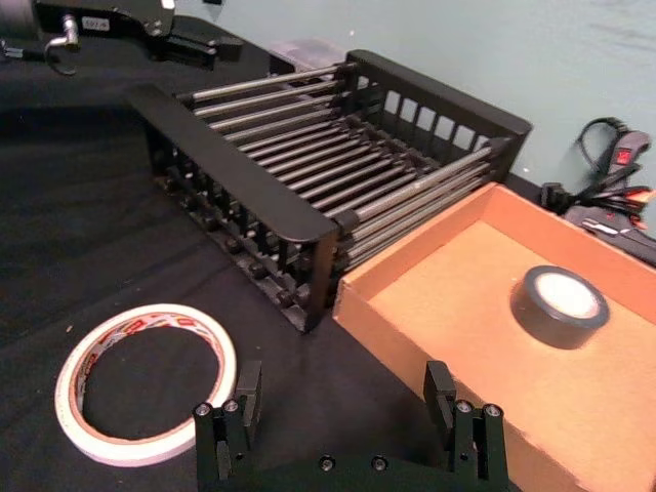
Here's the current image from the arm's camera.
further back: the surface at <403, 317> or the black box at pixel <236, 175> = surface at <403, 317>
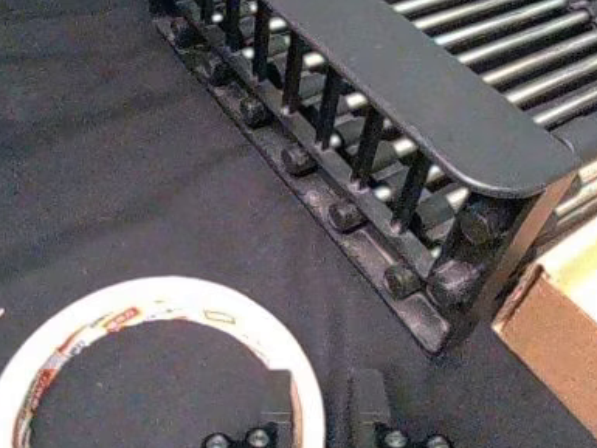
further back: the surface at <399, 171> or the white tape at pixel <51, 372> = surface at <399, 171>
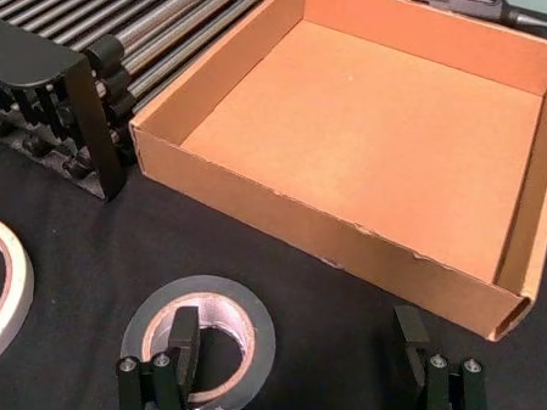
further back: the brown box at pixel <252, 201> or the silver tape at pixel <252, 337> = brown box
